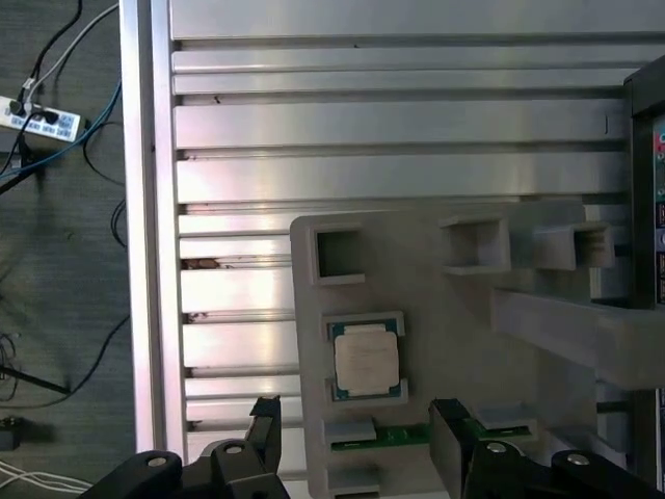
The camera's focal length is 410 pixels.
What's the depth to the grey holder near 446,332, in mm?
Around 297 mm
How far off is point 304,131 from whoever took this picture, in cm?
Around 29.9 cm
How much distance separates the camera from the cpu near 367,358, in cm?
Around 28.1 cm
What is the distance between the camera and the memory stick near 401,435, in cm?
Around 28.6 cm
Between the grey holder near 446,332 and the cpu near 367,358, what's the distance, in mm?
Around 63 mm
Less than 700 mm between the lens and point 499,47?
Yes
